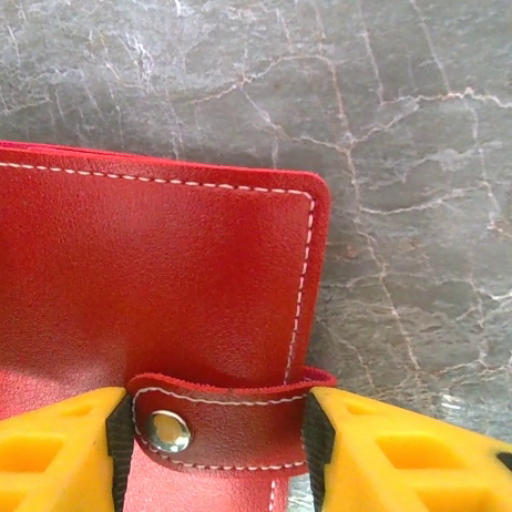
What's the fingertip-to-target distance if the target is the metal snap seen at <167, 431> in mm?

About 13 mm.

